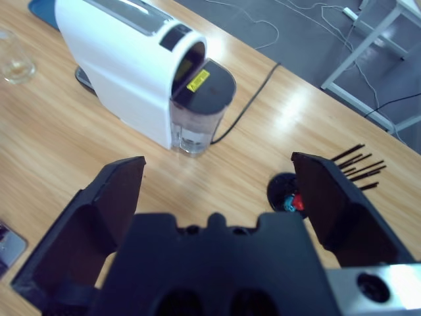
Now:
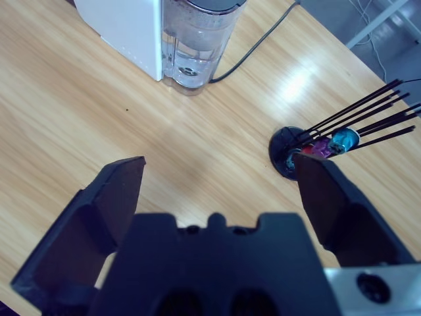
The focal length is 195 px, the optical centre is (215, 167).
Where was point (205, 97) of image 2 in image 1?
[208, 156]
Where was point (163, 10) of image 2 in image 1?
[171, 111]
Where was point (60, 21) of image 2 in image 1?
[86, 109]
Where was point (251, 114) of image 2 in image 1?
[248, 165]
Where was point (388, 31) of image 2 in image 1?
[372, 53]
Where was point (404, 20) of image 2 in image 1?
[386, 41]
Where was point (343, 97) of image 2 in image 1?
[327, 138]
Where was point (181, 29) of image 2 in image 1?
[185, 123]
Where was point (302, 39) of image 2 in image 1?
[285, 94]
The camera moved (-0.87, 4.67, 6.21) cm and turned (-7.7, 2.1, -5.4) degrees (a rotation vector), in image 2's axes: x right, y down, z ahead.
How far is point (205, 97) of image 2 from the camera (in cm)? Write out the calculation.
In image 1: (208, 156)
Lens distortion: small
With the camera's turn undone = (208, 156) rotated by (7.7, -2.1, 5.4) degrees = (203, 128)
Disparity in y = 128 - 97 = 31 px
Pixels from centre = 128 - 167 = -39 px
Depth = (focal length * move down - pixels from centre * move ahead) / disparity = (195 * 4.67 - (-39) * 6.21) / 31 = (910.65 - (-242.19)) / 31 = 1152.84 / 31 = 37.2 cm
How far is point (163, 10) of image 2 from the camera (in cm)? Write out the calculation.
In image 1: (171, 111)
Lens distortion: small
With the camera's turn undone = (171, 111) rotated by (7.7, -2.1, 5.4) degrees = (168, 76)
Disparity in y = 76 - 10 = 66 px
Pixels from centre = 76 - 167 = -91 px
Depth = (focal length * move down - pixels from centre * move ahead) / disparity = (195 * 4.67 - (-91) * 6.21) / 66 = (910.65 - (-565.11)) / 66 = 1475.76 / 66 = 22.4 cm
